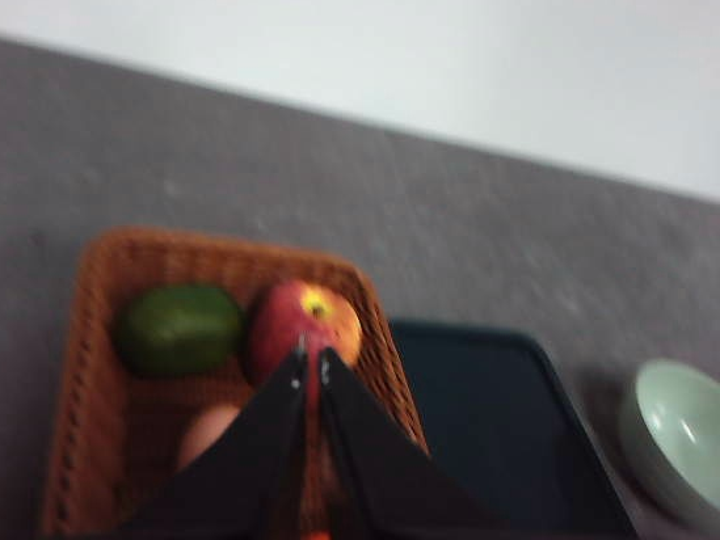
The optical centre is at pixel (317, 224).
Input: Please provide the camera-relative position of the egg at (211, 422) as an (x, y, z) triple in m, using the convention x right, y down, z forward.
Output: -0.057, 0.108, 0.325
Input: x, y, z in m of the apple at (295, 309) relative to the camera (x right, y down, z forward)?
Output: -0.013, 0.052, 0.363
